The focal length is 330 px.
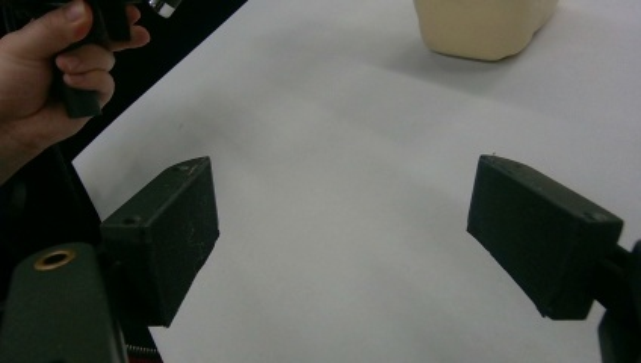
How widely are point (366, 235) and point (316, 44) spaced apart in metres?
0.24

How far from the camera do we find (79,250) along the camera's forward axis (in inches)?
2.66

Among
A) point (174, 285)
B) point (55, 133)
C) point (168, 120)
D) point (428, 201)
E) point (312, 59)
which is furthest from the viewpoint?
point (168, 120)

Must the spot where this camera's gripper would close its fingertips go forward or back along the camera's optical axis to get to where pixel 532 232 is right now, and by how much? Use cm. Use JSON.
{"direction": "back", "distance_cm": 3.6}

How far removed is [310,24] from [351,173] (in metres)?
0.24

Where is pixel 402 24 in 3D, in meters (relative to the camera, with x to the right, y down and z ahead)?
(0.082, -0.155, 0.325)

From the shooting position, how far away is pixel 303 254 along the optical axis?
0.738ft

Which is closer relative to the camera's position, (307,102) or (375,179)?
(375,179)

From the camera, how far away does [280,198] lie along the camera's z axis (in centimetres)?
26.2

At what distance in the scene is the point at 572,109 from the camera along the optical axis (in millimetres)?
204

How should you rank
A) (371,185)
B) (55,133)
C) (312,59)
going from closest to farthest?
(371,185) → (55,133) → (312,59)

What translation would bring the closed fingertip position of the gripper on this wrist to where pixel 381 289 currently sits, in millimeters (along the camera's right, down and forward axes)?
(27, 56, 78)

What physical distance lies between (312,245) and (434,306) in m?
0.09

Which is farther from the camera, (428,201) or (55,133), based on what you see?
(55,133)

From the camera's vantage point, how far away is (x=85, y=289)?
57 millimetres

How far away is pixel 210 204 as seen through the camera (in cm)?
9.6

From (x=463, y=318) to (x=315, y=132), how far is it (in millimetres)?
184

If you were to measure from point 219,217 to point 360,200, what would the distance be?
0.405 feet

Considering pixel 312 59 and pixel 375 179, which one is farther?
pixel 312 59

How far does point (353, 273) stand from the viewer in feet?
0.67

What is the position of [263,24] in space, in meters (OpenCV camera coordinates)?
(-0.077, -0.215, 0.451)

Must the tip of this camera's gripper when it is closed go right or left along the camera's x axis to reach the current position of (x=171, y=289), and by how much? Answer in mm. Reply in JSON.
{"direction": "left", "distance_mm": 42}

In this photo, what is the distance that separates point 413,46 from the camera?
0.30m

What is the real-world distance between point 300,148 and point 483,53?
160mm

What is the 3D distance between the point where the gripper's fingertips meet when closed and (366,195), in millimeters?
121

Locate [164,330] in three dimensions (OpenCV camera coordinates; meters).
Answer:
(-0.112, 0.108, 0.235)

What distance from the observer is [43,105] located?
259 mm
